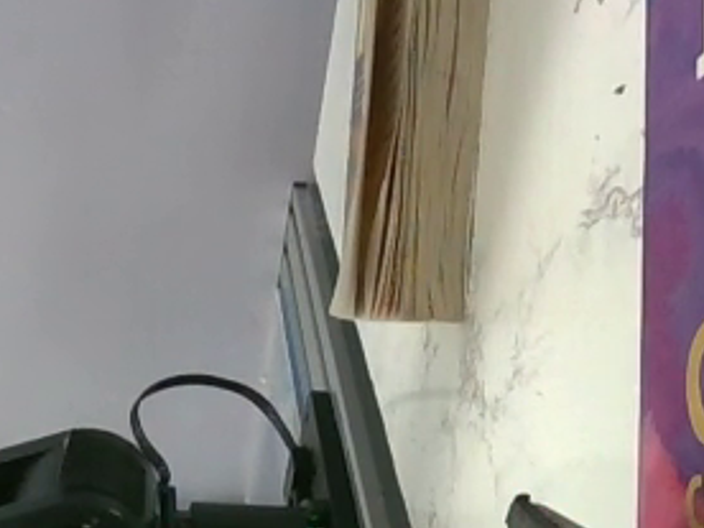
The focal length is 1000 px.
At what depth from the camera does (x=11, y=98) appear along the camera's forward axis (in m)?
0.63

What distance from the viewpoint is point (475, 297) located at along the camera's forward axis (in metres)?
0.29

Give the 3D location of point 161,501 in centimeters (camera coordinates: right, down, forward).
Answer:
(-8.0, 9.9, 40.5)

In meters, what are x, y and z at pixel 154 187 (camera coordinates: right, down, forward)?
(-0.134, -0.051, 0.672)

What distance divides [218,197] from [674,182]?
1.765ft

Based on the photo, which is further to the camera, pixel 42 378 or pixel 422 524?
pixel 42 378

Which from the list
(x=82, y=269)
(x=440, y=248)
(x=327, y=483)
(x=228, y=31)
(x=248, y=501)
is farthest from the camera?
(x=248, y=501)

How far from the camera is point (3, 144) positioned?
0.65 meters

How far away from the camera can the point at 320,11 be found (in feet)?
2.05

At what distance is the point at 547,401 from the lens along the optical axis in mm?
238

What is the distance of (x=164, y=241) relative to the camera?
69.3 centimetres

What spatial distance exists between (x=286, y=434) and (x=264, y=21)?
0.27 meters

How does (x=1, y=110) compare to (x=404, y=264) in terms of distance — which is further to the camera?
(x=1, y=110)

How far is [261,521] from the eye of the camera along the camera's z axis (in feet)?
1.35

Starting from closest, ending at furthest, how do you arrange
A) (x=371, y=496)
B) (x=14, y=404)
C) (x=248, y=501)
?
(x=371, y=496) < (x=14, y=404) < (x=248, y=501)

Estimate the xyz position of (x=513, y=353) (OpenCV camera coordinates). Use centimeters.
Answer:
(4.1, 2.3, 26.1)

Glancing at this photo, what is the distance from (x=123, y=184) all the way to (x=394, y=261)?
1.320ft

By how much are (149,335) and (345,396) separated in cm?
30.8

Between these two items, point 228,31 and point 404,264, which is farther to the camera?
point 228,31

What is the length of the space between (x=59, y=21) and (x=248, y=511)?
1.134 ft

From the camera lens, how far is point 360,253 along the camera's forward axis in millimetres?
319

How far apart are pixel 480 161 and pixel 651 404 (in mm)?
149

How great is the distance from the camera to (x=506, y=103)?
284 mm
